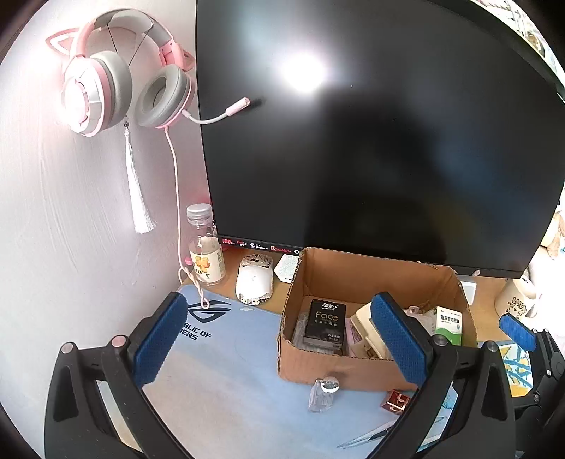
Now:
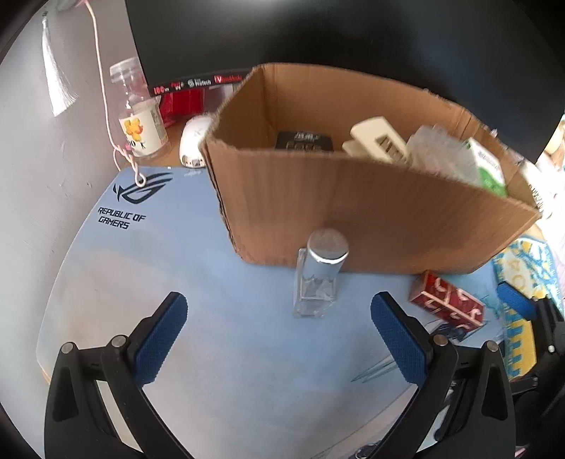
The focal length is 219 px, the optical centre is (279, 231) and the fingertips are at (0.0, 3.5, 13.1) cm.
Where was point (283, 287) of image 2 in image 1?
[304, 395]
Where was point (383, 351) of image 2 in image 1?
[358, 433]
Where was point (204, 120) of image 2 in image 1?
[258, 269]
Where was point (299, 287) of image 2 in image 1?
[313, 398]
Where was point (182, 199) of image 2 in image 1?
[239, 328]
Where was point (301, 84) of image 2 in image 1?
[330, 264]
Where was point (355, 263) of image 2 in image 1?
[349, 386]
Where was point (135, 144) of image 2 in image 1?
[201, 273]
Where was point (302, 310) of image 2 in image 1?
[313, 408]
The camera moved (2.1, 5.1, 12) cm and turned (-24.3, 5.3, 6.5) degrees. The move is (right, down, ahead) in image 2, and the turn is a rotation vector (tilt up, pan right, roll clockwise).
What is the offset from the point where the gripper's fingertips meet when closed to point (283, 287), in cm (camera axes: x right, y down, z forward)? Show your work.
Same point in image 1: (304, 395)
Lens distortion: too large to triangulate
Depth ≈ 15.6 cm
Right of the camera = (x - centre x) * depth / focal length = (283 - 279) * 15.6 / 219 = 0.3 cm
Down from the camera = (y - centre y) * depth / focal length = (287 - 231) * 15.6 / 219 = 4.0 cm
From the fingertips = (right, down, depth) - fingertips = (0.3, 4.0, 15.6) - (0.0, 3.5, 13.1) = (0.3, 0.5, 2.5) cm
Between the fingers? no
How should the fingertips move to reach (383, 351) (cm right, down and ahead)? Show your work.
Same point in image 1: (358, 433)
Lens distortion: too large to triangulate
Depth ≈ 12.6 cm
Right of the camera ≈ 7.4 cm
Down from the camera ≈ 8.6 cm
From the fingertips = (right, down, depth) - fingertips = (7.4, 8.6, 12.6) - (0.0, 3.5, 13.1) = (7.4, 5.1, -0.5) cm
Between the fingers? no
